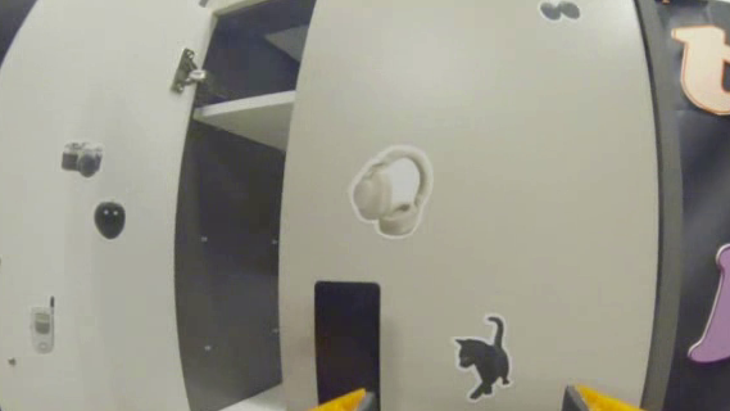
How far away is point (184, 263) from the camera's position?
50.4 centimetres

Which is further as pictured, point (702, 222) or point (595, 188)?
point (702, 222)

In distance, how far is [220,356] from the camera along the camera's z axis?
0.521 metres

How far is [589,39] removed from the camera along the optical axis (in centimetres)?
27.2

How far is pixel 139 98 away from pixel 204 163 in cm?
16.5

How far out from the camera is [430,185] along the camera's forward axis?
0.287m

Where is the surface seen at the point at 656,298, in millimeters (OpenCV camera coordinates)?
(215, 78, 239)

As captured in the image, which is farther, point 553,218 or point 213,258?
point 213,258

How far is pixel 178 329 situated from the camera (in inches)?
18.11

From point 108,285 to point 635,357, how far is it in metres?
0.505

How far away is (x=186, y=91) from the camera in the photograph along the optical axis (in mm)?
500

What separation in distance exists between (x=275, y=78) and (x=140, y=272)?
37.4 centimetres

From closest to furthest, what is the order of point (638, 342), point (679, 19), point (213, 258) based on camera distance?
point (638, 342)
point (213, 258)
point (679, 19)

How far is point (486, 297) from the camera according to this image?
27.0 cm

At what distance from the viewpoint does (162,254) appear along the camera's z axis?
45.8 cm

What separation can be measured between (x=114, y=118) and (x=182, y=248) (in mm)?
211

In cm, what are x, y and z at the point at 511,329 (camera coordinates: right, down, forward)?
(10.2, 10.1, 26.3)
